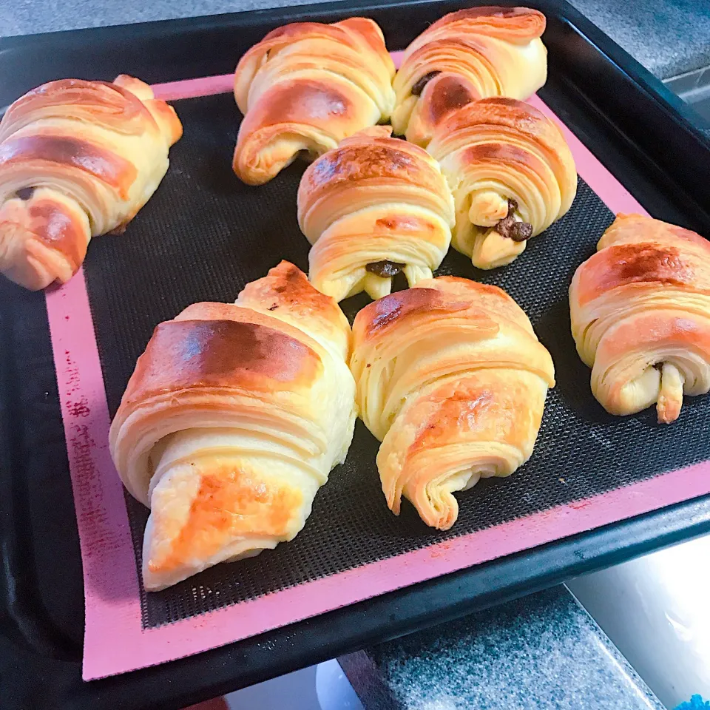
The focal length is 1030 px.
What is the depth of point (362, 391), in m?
0.365
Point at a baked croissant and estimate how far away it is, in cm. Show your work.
Location: (236, 424)
Edge pixels: (154, 588), (305, 277)
Size in pixels = sqrt((305 - 154)**2 + (588 - 277)**2) = 346 px
Actual size ~ 11.0 cm
Depth = focal length * actual size / size in pixels = 1030 * 11.0 / 346 = 32.7 cm
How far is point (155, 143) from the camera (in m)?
0.444
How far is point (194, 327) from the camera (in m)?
0.335
